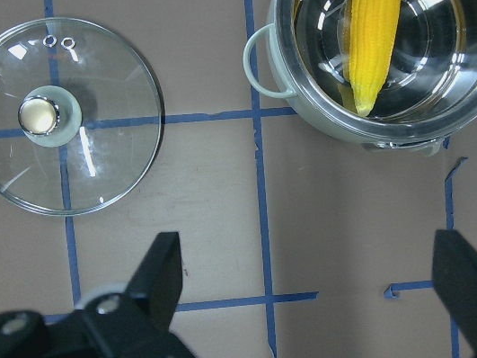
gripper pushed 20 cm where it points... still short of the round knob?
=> yes
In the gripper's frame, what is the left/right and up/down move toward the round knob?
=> About 27.0 cm to the left and 1.0 cm up.
